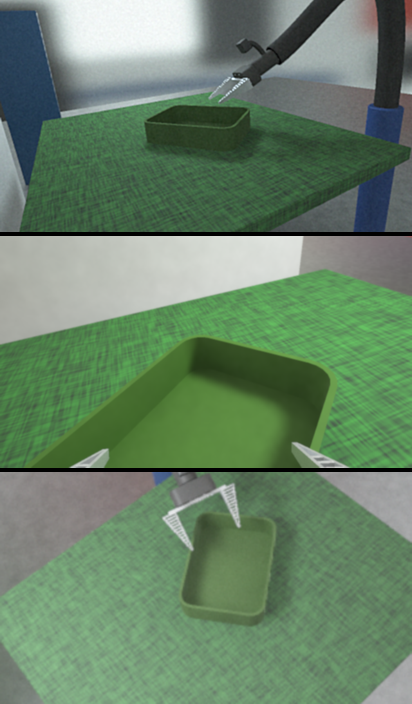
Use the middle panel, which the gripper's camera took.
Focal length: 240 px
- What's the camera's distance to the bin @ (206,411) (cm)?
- 27 cm
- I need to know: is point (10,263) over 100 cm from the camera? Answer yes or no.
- no
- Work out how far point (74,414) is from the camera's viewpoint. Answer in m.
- 0.29 m
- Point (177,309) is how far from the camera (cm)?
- 52 cm
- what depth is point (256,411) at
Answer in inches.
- 10 in
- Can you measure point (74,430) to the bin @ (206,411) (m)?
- 0.13 m
